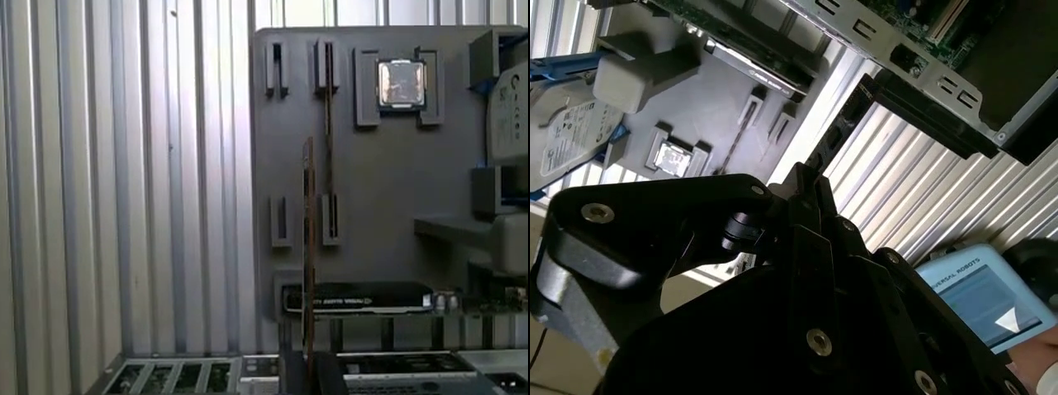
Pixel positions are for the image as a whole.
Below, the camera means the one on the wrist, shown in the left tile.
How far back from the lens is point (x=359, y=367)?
335 millimeters
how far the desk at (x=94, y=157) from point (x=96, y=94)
46 millimeters
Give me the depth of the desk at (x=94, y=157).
368 millimeters
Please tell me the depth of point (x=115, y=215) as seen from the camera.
369 millimeters
